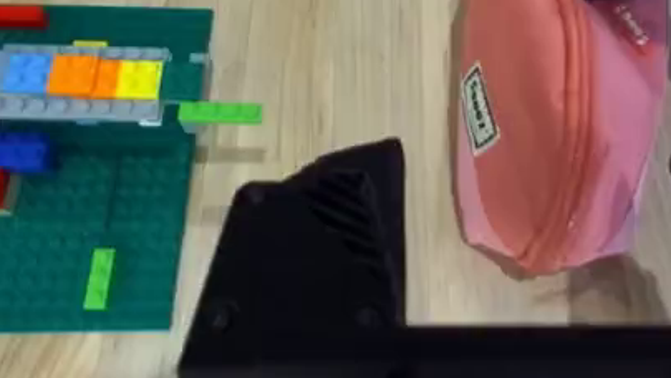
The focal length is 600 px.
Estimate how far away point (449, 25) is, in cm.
32.8
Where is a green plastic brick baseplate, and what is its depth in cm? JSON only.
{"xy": [12, 262], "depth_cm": 25.4}
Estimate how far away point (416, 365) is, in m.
0.09
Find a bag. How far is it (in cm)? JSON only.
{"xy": [564, 55], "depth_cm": 22.6}
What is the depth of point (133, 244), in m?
0.26
